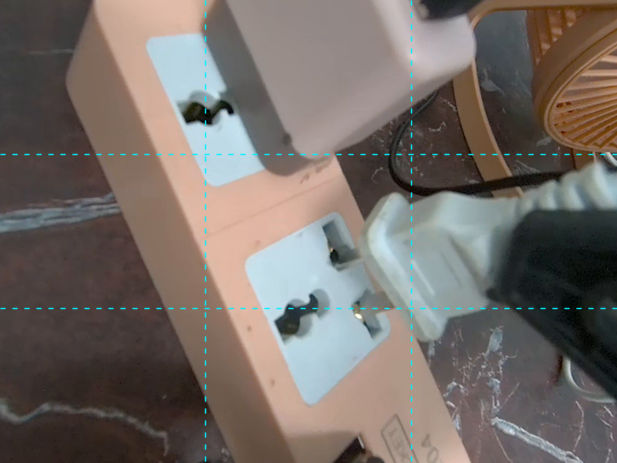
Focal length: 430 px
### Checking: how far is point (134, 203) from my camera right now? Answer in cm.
10.2

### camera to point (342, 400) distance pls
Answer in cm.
10.0

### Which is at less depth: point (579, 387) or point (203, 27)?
point (203, 27)

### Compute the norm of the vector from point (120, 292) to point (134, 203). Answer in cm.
2.1

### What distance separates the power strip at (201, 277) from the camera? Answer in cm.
9.1

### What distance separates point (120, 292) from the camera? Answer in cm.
10.4

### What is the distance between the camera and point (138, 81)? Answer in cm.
8.8

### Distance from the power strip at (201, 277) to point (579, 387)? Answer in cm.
22.7

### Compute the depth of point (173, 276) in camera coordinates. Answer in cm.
10.0

